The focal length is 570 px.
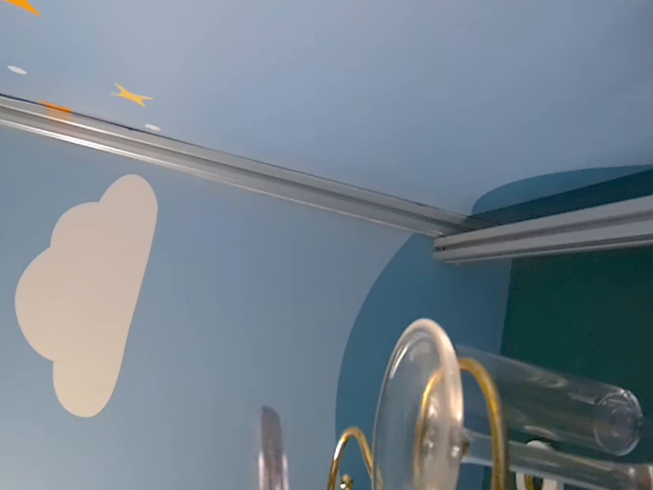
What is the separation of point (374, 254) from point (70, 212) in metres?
0.438

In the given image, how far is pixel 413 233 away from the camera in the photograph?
33.90 inches

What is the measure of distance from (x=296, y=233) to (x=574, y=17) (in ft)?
1.739

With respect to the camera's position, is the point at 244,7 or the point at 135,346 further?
the point at 135,346

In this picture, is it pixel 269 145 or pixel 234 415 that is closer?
pixel 269 145

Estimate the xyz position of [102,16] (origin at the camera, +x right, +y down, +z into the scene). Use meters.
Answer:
(-0.180, -0.171, 0.433)

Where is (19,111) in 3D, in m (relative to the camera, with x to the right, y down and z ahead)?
(-0.425, -0.172, 0.739)

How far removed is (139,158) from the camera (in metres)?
0.785

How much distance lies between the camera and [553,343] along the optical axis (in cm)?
71.4

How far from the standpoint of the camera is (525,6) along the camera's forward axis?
341 millimetres

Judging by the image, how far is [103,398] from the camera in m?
0.754

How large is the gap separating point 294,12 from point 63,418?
2.000ft

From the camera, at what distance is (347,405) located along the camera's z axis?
2.713 feet

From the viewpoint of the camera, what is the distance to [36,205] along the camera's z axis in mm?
751

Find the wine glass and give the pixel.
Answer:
(271, 455)

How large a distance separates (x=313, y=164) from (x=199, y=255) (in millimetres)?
201

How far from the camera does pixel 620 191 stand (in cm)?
60.6

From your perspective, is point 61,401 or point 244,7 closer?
point 244,7
